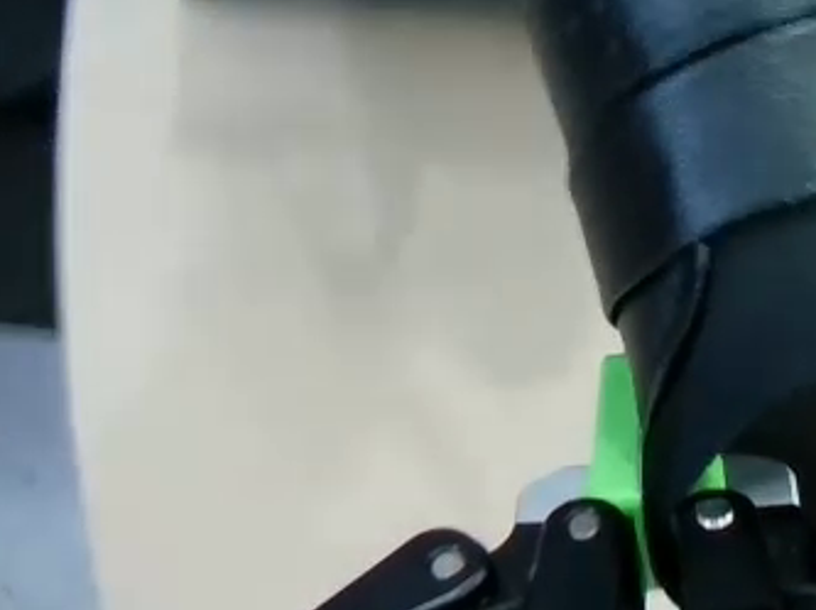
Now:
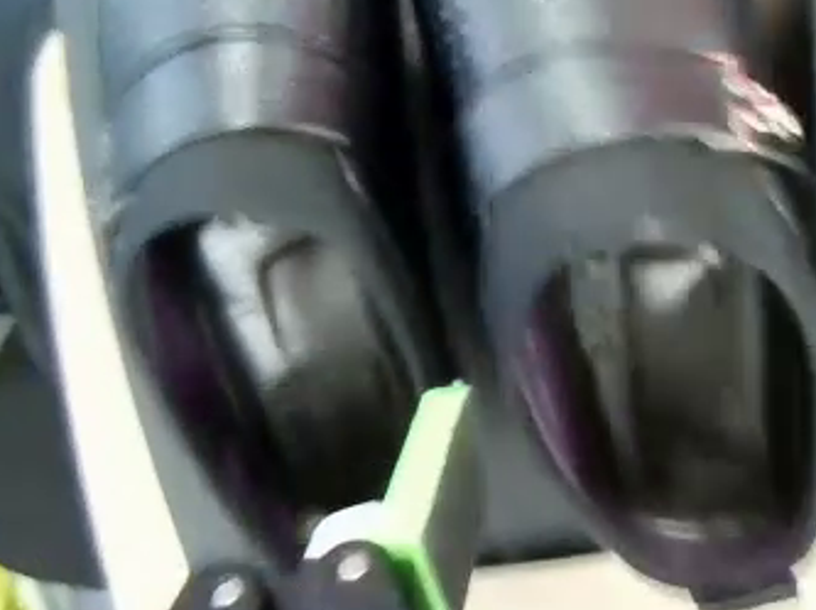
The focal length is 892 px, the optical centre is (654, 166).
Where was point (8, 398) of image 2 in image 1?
out of view
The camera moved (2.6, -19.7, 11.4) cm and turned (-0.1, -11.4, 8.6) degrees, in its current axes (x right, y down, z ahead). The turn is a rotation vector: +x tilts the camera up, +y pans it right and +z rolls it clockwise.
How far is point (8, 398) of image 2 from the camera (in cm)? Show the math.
Same point in image 1: out of view, so can't triangulate
Depth by eye ~ 73.8 cm
